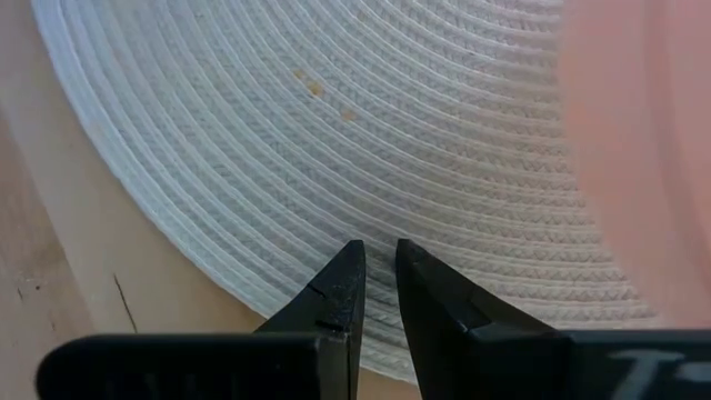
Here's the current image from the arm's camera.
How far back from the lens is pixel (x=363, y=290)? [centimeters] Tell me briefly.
The range from the camera to pixel (x=363, y=290) is 8.7 centimetres.
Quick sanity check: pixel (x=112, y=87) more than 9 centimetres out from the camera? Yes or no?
yes
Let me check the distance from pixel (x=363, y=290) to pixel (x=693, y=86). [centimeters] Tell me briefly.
Pixel (x=693, y=86) lies at a distance from pixel (x=363, y=290) of about 11.5 centimetres.
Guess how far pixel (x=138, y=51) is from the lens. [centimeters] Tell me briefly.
The distance between the lens and pixel (x=138, y=51) is 11.1 centimetres.
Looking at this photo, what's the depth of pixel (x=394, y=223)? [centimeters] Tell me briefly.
From where the picture was taken, pixel (x=394, y=223) is about 10.3 centimetres away.
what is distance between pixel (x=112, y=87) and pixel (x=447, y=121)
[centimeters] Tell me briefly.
A string stretched from pixel (x=112, y=87) to pixel (x=447, y=121) would measure 10.2 centimetres.
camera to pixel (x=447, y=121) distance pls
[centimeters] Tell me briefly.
The z-distance from the camera to pixel (x=447, y=121) is 10.6 centimetres.
